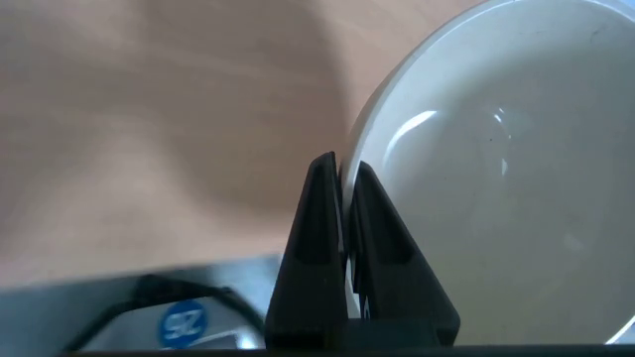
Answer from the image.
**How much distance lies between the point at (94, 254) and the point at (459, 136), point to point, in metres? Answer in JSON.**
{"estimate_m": 0.19}

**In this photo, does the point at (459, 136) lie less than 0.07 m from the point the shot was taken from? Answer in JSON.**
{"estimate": false}

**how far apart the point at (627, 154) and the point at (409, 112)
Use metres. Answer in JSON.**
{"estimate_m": 0.10}

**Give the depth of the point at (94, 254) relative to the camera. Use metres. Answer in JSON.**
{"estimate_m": 0.16}

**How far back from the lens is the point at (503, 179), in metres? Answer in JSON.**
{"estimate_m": 0.16}

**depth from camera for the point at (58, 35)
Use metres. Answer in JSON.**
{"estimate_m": 0.14}

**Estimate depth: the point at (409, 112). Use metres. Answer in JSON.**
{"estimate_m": 0.14}

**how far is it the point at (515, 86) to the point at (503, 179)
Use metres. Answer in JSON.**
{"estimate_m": 0.05}

